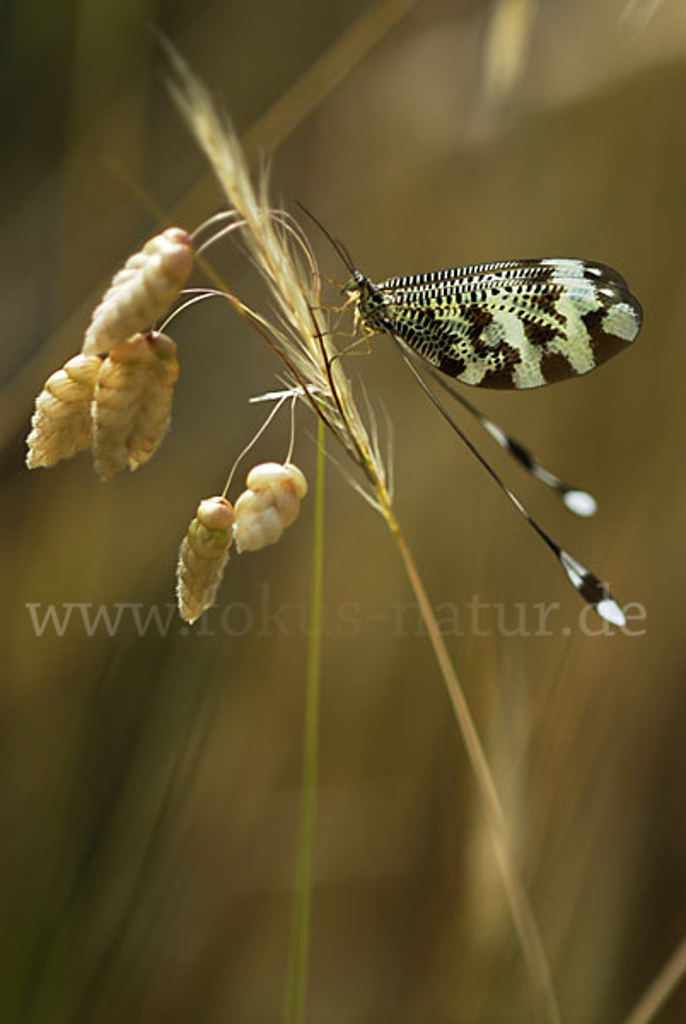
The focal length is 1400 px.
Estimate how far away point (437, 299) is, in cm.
15.8
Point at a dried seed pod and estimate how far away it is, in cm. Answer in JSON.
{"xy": [133, 401], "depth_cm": 12.7}
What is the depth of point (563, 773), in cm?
18.5
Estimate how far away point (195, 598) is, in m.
0.131
